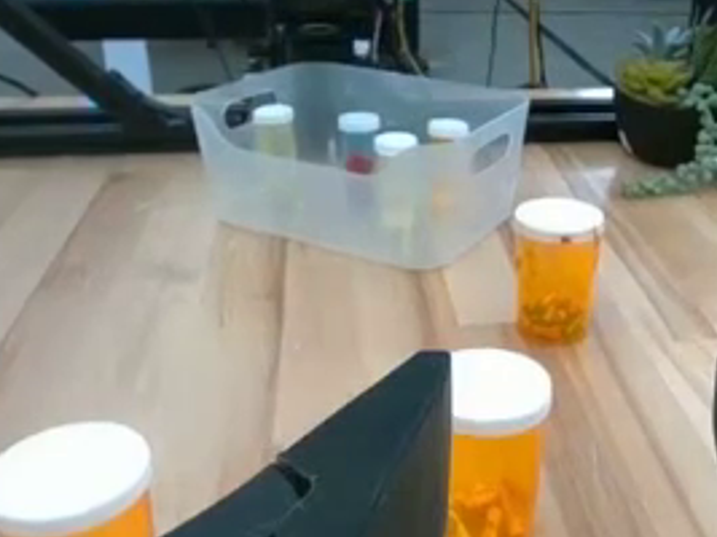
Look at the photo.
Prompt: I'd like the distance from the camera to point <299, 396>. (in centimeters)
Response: 41.6 centimeters.

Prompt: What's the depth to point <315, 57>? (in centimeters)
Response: 70.1 centimeters.

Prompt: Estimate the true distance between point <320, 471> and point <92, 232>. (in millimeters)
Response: 546 millimeters.

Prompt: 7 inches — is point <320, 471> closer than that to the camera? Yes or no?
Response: Yes.

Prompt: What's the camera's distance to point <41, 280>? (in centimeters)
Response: 53.4 centimeters.

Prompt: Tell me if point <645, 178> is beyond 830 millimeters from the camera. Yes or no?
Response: No.

